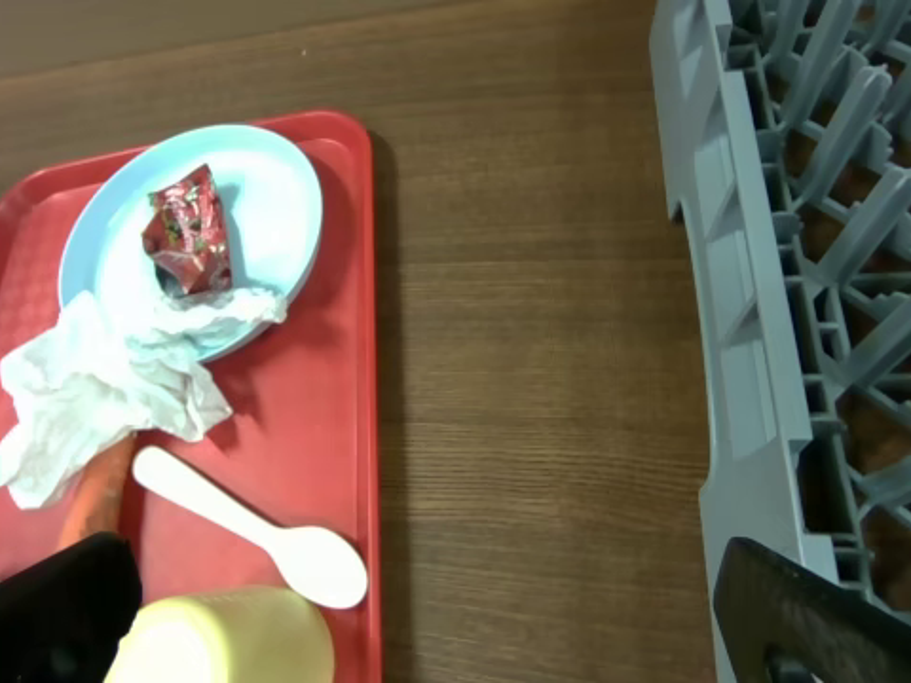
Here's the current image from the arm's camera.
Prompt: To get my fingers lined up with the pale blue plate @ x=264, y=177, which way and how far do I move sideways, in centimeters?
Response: 10.8 cm left

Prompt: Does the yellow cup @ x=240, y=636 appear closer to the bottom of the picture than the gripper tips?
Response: yep

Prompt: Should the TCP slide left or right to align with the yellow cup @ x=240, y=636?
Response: left

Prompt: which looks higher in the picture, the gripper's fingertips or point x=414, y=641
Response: the gripper's fingertips

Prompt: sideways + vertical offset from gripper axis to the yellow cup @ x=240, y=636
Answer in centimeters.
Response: 6.8 cm left, 12.5 cm down

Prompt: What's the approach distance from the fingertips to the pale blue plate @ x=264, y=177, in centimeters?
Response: 35.0 cm

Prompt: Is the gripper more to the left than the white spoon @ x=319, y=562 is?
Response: nope

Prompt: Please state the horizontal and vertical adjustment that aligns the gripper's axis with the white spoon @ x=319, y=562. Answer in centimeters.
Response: 5.0 cm left, 14.9 cm down

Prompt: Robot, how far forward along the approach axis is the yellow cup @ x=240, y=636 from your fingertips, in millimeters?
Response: 90 mm

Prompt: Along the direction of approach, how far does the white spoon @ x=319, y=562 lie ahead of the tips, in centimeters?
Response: 15.2 cm

